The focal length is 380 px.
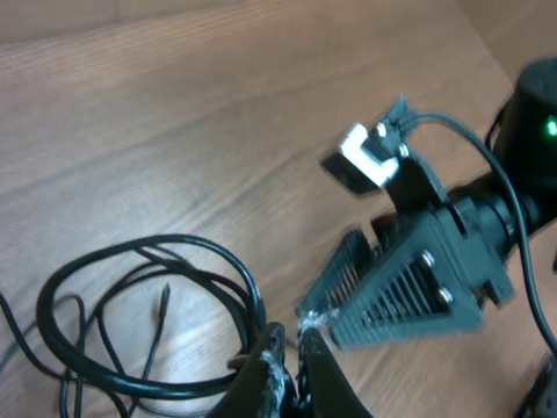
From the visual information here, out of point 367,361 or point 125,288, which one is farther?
point 367,361

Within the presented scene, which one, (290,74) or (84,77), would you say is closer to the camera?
(84,77)

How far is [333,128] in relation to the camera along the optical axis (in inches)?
22.74

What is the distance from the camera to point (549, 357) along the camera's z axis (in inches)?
23.30

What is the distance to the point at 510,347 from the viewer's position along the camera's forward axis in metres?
0.566

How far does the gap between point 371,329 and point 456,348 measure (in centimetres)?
41.6

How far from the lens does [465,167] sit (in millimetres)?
666

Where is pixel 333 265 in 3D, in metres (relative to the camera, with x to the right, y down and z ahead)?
(0.040, 0.041, 0.272)

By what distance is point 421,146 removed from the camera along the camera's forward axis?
639 mm

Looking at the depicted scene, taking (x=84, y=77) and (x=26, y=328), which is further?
(x=84, y=77)

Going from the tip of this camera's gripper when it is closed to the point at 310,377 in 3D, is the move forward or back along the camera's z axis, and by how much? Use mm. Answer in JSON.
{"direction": "back", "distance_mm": 29}

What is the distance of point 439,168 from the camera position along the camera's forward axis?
637 millimetres

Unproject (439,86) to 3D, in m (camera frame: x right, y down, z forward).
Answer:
(0.315, -0.240, 0.721)

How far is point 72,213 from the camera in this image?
0.400 metres

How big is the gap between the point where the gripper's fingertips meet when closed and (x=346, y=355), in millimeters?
403

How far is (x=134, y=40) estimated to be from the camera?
49.7 cm

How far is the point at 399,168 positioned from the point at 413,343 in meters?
0.357

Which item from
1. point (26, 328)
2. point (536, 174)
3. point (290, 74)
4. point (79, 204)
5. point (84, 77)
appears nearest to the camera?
point (536, 174)

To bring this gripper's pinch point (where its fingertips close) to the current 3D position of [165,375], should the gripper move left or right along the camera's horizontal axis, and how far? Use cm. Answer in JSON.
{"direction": "left", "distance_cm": 11.7}

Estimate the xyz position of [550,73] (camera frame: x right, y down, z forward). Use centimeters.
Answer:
(15.9, -7.9, 21.1)

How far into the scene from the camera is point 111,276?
394 mm

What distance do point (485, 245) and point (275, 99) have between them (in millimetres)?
410

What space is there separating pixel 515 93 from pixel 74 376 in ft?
1.380

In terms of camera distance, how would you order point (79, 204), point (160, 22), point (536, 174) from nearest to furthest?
1. point (536, 174)
2. point (79, 204)
3. point (160, 22)

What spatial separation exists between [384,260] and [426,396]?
0.386m

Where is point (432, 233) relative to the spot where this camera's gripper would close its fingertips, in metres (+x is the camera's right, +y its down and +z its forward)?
(0.078, -0.021, 0.101)
